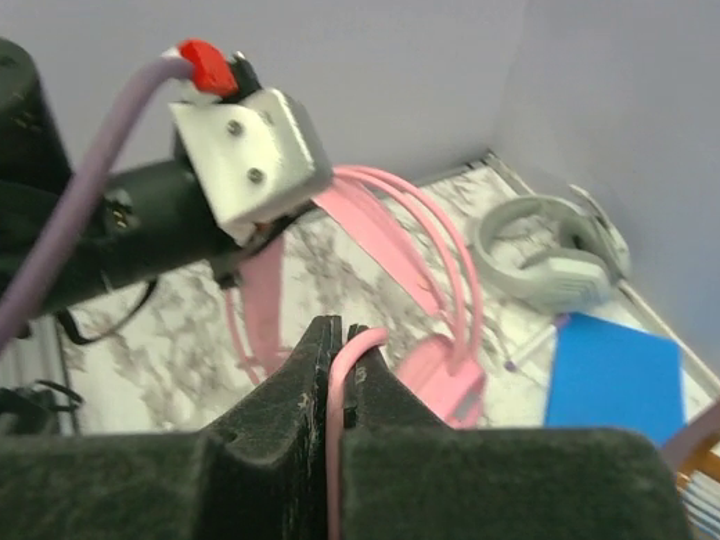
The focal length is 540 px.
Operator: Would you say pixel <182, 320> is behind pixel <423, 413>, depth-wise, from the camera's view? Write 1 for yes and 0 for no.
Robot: 1
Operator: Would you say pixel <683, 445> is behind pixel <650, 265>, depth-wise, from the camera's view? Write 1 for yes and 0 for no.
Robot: 0
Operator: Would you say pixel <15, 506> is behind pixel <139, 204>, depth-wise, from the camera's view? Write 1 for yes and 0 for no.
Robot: 0
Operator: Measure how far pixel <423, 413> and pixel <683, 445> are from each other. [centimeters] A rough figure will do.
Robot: The vector from pixel <423, 413> to pixel <683, 445> has a length of 46 centimeters.
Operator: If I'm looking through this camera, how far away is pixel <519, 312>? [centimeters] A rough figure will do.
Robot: Pixel <519, 312> lies at roughly 75 centimeters from the camera.
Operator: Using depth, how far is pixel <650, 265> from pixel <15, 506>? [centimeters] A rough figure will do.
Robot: The actual distance between pixel <650, 265> and pixel <15, 506> is close to 83 centimeters.
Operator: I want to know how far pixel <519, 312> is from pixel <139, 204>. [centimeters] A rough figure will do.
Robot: distance from pixel <519, 312> to pixel <139, 204> is roughly 59 centimeters
